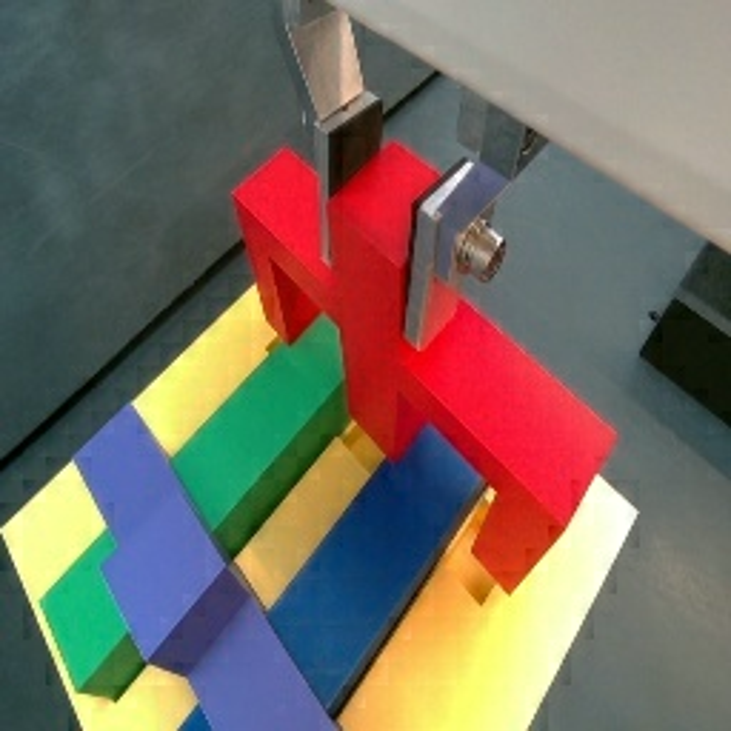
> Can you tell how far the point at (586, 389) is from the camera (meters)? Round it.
About 0.31 meters.
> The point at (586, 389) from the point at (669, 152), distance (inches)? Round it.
About 11 inches.
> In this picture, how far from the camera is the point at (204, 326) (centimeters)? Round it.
About 35 centimeters.
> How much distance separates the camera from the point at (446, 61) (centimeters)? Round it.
About 7 centimeters.
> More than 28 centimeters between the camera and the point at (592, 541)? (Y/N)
N.
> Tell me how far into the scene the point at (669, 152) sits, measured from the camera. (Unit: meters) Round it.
About 0.06 meters.
